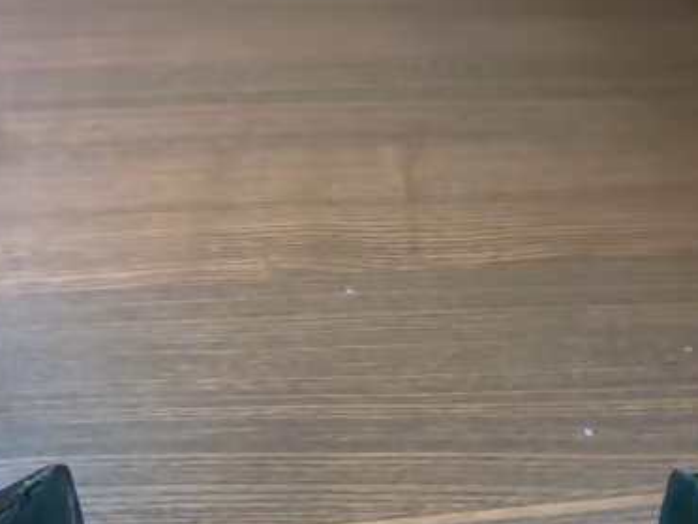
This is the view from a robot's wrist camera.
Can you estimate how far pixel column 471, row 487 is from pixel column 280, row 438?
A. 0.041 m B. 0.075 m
B.
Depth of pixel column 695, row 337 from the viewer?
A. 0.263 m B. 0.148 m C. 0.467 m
A.
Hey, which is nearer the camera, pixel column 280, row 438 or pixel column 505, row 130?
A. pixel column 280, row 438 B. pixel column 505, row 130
A.
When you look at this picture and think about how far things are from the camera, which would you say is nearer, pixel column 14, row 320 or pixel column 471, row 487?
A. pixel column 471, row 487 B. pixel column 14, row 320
A.
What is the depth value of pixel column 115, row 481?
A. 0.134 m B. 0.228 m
B.
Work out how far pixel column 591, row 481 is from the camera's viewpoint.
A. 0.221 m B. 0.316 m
A.
